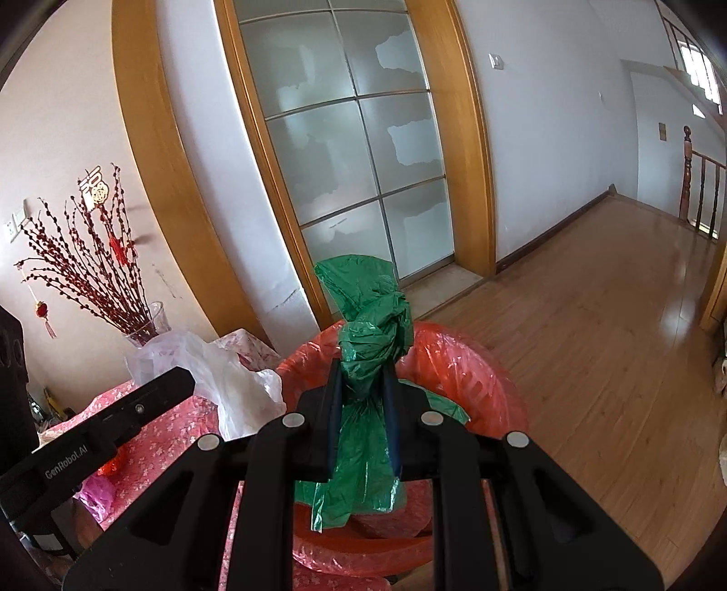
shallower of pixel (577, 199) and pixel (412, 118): Pixel (412, 118).
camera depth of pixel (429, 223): 155 centimetres.
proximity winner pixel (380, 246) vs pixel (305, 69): Pixel (305, 69).
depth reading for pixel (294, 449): 7 centimetres.
